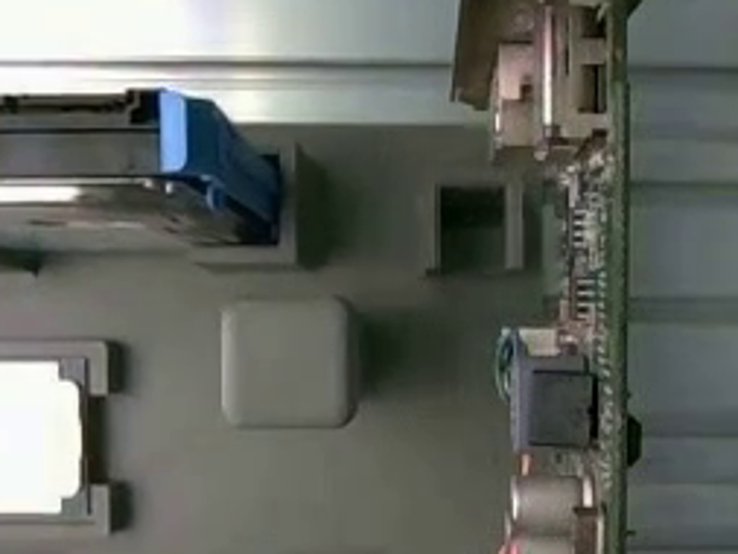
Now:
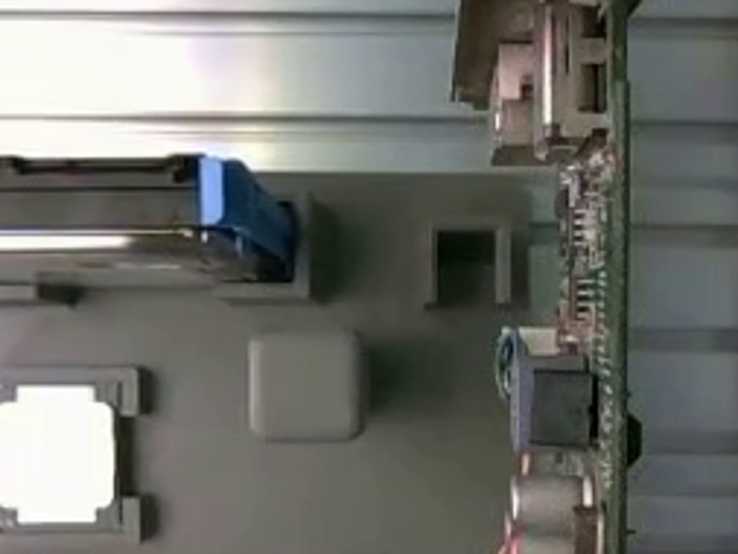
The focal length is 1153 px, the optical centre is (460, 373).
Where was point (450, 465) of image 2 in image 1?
[454, 449]
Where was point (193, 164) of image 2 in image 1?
[153, 102]
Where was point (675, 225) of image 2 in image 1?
[698, 184]
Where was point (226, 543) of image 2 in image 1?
[206, 536]
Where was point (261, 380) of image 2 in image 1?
[234, 356]
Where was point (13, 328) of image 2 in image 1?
out of view
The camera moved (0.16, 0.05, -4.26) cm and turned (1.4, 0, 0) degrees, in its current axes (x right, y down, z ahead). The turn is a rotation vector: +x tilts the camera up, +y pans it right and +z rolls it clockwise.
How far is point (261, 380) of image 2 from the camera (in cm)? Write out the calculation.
In image 1: (234, 356)
Lens distortion: small
With the camera's turn undone = (234, 356) rotated by (-1.4, 0, 0) degrees = (234, 384)
Shift in x = 234 - 261 = -27 px
Pixels from centre = 234 - 460 = -226 px
Depth = (focal length · move right - pixels from centre · move ahead) / shift = (1153 · 0.16 - (-226) · (-4.26)) / (-27) = (184.48 - 962.76) / (-27) = -778.28 / (-27) = 28.8 cm
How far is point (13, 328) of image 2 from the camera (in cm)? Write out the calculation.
In image 1: out of view, so can't triangulate
Depth ≈ 43.0 cm
